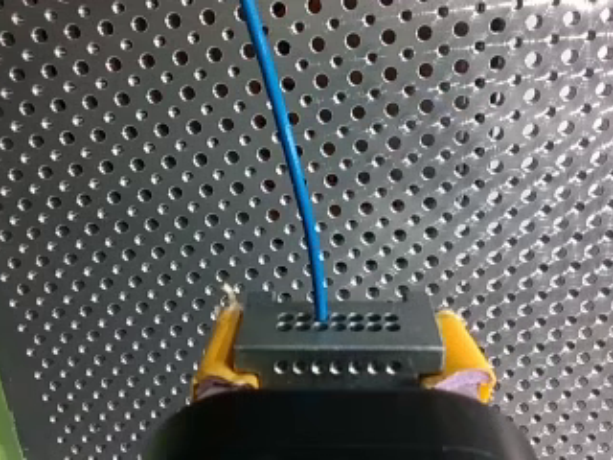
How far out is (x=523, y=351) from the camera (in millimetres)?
393

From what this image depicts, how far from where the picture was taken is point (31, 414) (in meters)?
0.45

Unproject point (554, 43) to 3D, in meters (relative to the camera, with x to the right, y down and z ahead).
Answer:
(0.138, -0.104, 0.321)

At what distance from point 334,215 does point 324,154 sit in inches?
1.62

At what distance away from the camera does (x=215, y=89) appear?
13.72 inches

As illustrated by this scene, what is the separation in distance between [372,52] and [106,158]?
0.578 feet

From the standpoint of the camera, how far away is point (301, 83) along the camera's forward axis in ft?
1.12

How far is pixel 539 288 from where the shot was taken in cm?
37.5

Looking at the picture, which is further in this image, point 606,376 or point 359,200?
point 606,376

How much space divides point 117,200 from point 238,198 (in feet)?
0.26

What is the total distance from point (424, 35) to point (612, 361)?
25.5cm

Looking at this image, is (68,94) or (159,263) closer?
(68,94)

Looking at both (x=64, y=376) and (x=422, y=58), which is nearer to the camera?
(x=422, y=58)

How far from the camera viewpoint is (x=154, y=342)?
0.41 meters

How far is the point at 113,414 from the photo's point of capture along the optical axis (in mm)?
442

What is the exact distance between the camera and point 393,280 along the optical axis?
0.38m

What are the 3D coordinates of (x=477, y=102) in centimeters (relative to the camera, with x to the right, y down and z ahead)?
(10.0, -7.4, 33.6)

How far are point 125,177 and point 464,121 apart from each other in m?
0.21

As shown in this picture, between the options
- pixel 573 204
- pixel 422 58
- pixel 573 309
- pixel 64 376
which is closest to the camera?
pixel 422 58

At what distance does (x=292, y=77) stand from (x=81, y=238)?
6.96 inches

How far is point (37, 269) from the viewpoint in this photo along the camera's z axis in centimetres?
40.1

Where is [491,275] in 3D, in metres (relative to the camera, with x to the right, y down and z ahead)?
(0.122, 0.030, 0.374)

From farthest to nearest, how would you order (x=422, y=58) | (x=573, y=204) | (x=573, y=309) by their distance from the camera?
(x=573, y=309) > (x=573, y=204) > (x=422, y=58)
